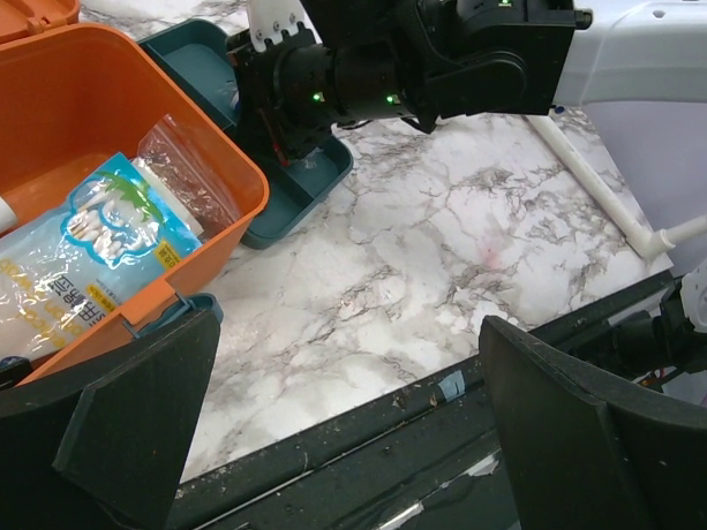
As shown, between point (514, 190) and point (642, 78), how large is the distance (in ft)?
1.233

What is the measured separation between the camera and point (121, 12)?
1.465 feet

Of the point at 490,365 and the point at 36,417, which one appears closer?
the point at 36,417

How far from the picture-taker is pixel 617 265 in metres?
0.671

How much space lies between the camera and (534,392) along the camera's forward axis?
0.323ft

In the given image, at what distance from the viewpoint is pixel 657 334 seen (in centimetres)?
52.5

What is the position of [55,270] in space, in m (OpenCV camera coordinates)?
(-0.179, 0.003, 0.274)

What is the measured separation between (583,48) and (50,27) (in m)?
0.301

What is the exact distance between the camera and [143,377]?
3.97 inches

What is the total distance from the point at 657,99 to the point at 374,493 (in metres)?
0.348

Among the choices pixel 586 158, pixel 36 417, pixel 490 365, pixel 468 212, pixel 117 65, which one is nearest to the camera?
pixel 36 417

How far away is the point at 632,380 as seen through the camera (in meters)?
0.573

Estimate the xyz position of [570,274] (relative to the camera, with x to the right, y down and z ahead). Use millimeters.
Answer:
(296, 13, 607)

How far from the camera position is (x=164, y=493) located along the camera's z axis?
0.366 ft

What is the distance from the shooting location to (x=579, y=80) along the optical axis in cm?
25.8

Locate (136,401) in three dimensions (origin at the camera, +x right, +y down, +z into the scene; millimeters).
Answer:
(-47, 30, 98)

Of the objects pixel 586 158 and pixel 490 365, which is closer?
pixel 490 365

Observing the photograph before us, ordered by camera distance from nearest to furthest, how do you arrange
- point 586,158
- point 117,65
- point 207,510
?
point 117,65
point 207,510
point 586,158

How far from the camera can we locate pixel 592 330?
1.919 feet

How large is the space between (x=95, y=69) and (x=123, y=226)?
0.106m

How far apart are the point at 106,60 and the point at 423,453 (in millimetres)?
393

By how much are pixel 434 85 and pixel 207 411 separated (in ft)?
0.907

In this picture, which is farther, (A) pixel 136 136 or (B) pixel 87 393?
(A) pixel 136 136
